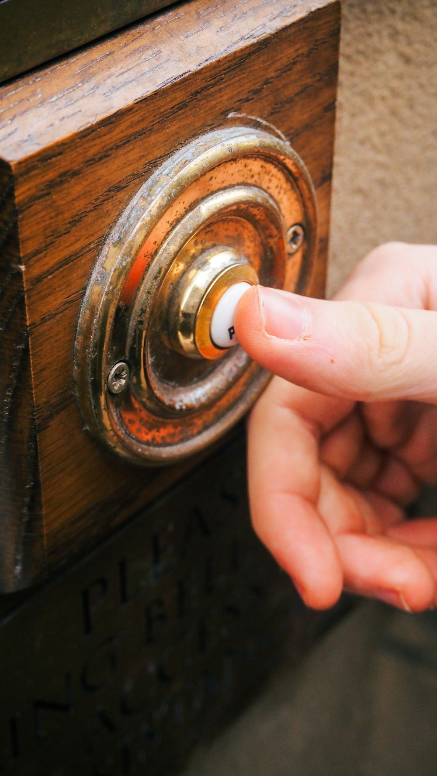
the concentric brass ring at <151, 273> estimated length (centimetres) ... 7.4
